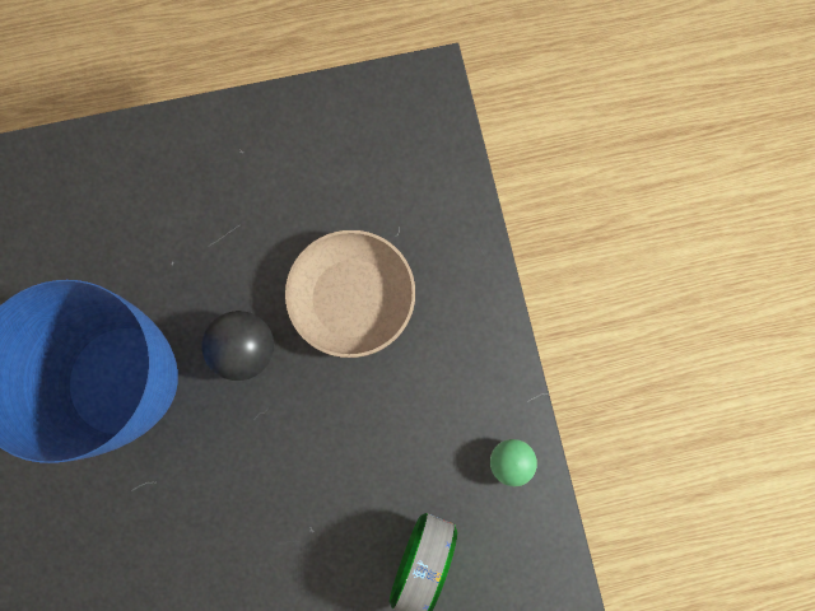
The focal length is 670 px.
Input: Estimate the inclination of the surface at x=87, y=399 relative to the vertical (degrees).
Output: 90
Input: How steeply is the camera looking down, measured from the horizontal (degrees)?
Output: 79
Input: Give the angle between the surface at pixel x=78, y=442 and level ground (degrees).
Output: 78
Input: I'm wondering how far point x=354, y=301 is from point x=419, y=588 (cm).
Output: 27.5
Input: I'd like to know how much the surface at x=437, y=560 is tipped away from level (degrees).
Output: 19
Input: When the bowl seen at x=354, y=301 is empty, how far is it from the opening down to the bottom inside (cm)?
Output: 2.7
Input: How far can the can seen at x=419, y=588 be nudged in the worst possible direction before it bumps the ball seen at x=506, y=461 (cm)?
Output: 5.8
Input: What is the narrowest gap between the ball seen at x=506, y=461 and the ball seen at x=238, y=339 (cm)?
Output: 22.8
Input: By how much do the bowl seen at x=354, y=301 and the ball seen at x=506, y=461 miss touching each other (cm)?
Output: 13.9
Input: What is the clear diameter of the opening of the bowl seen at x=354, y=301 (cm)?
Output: 12.0
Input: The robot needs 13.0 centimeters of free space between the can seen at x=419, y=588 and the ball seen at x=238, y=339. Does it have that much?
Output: Yes.
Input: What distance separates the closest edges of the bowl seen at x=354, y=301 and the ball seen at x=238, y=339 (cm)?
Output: 2.2
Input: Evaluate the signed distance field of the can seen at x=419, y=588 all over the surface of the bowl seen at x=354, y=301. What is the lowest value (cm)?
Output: 15.4
